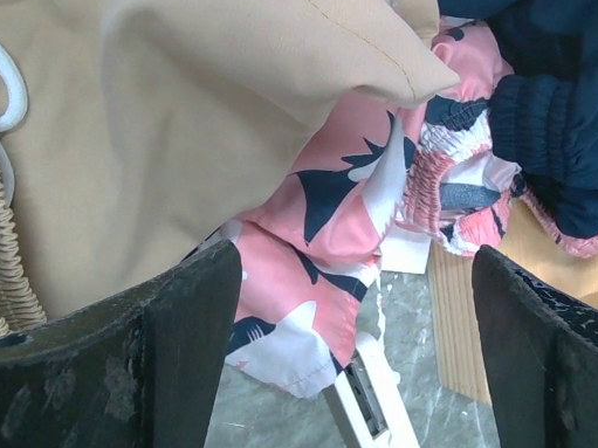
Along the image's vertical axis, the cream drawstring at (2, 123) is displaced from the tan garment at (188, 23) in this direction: down.
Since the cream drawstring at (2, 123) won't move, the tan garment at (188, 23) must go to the left in the image to meet it.
